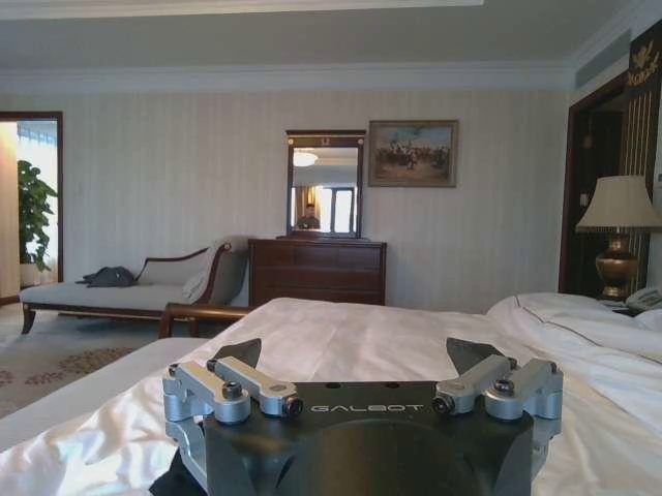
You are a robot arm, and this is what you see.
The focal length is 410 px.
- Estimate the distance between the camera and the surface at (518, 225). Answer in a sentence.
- From the lens, the surface at (518, 225) is about 3.47 m away.
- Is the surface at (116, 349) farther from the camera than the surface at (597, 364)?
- yes
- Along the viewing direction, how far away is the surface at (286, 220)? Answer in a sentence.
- The photo places the surface at (286, 220) at a depth of 3.67 m.
